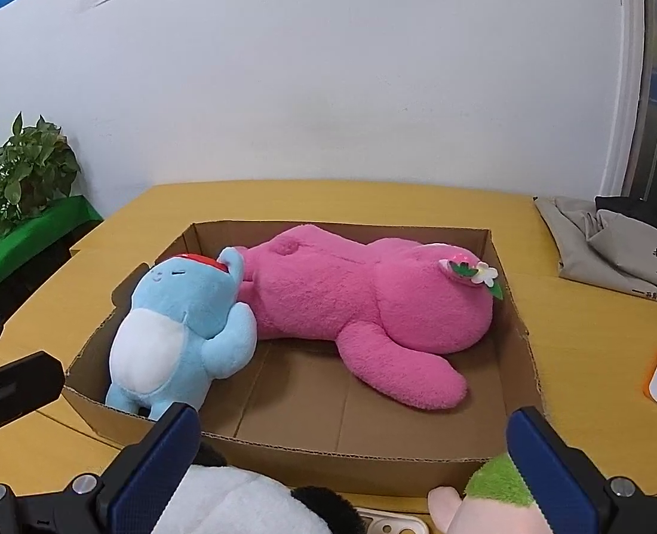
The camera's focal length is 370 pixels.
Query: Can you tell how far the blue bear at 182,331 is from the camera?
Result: 12.6 inches
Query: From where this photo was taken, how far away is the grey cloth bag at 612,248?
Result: 19.7 inches
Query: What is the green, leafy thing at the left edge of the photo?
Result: A leafy plant
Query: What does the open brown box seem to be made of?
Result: It seems to be made of corrugated cardboard.
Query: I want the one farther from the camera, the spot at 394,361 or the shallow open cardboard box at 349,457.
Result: the spot at 394,361
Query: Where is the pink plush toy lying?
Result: The pink plush toy is lying in the open box.
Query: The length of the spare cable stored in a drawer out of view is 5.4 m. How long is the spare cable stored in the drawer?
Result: The spare cable is 5.4 m long.
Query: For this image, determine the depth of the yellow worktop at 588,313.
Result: 17.5 inches
